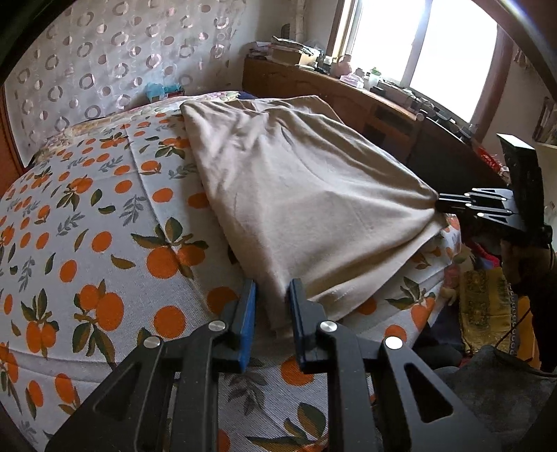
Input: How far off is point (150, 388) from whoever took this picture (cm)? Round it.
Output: 4cm
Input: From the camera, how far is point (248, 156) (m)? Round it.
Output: 0.20m
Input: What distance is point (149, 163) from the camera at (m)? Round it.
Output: 0.19m
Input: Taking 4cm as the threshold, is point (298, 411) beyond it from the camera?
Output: Yes
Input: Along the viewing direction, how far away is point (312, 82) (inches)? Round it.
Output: 50in
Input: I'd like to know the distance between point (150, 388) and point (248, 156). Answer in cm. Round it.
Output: 20cm
